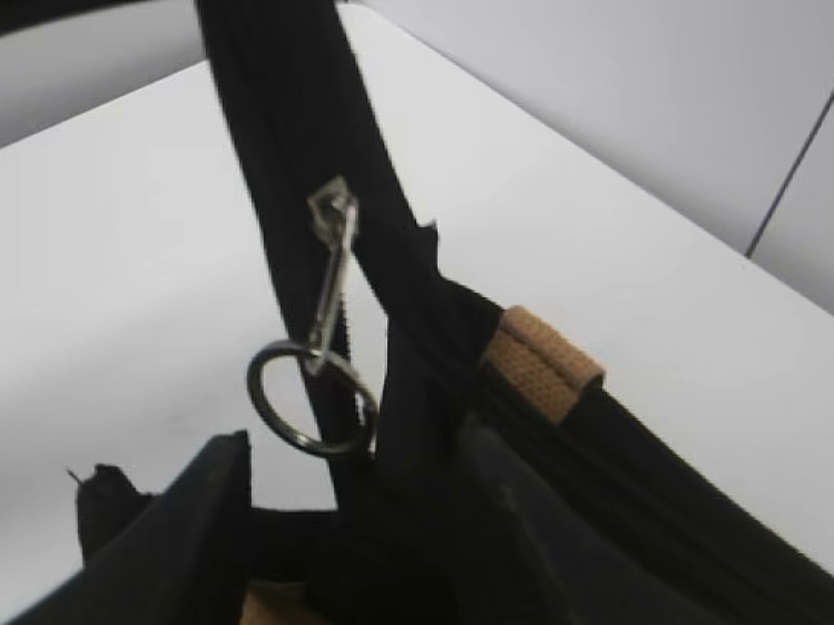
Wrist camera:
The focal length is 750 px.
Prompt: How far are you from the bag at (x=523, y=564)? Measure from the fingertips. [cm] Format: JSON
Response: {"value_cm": 4.3}

